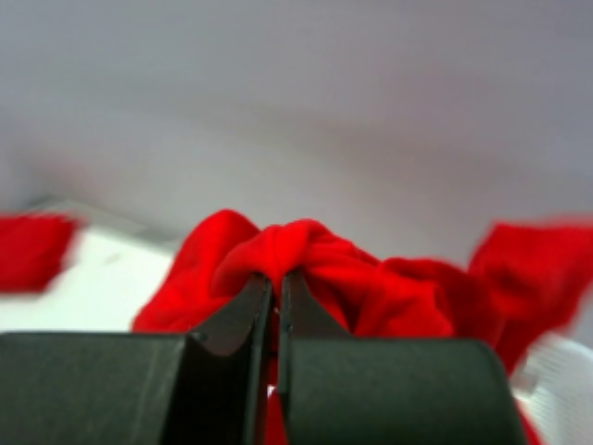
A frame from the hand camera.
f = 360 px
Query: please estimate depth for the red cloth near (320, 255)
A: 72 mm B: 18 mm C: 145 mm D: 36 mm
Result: C: 145 mm
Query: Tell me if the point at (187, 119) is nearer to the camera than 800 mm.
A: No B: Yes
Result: B: Yes
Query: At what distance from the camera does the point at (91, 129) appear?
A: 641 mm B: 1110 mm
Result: A: 641 mm
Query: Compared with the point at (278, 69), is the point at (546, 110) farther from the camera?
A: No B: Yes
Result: A: No
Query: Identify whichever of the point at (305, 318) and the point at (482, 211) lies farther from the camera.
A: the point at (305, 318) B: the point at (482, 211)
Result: B: the point at (482, 211)
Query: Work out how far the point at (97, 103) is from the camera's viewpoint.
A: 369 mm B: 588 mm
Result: B: 588 mm
